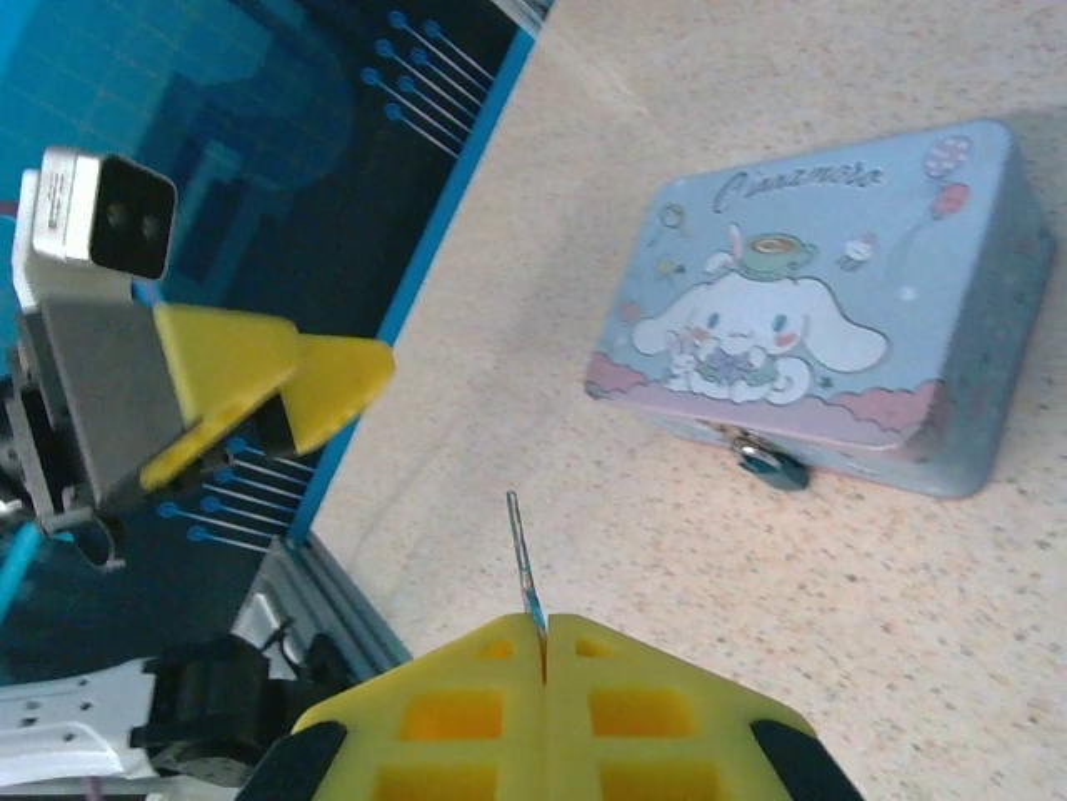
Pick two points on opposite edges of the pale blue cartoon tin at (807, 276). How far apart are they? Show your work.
Actual size ≈ 18.1 cm
Edge pixels: (643, 228), (1024, 341)
Size in the image = √((1024 - 643)² + (341 - 228)²) = 397 px
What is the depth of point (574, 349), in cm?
49.0
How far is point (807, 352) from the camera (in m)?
0.255
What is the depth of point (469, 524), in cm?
50.7
